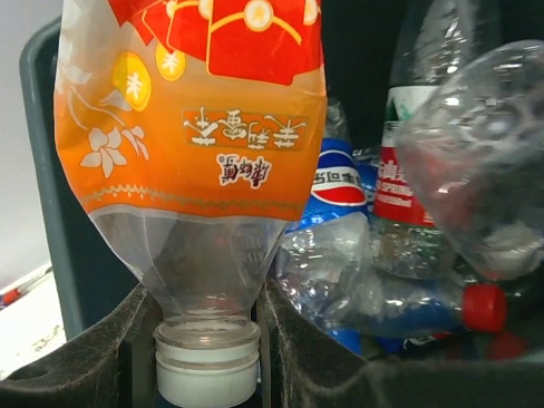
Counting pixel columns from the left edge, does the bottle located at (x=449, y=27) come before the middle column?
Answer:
no
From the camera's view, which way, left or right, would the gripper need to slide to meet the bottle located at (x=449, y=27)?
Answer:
right
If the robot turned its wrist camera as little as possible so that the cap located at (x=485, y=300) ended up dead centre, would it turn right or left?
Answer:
right
